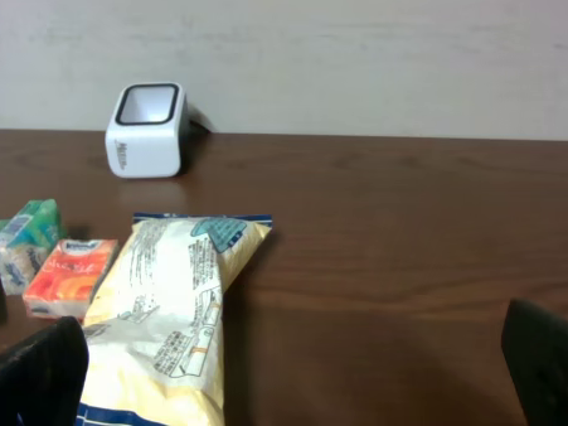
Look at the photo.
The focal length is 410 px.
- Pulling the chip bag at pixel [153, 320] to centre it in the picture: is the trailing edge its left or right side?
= left
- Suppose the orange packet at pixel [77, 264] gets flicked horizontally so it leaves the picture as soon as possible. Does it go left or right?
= left
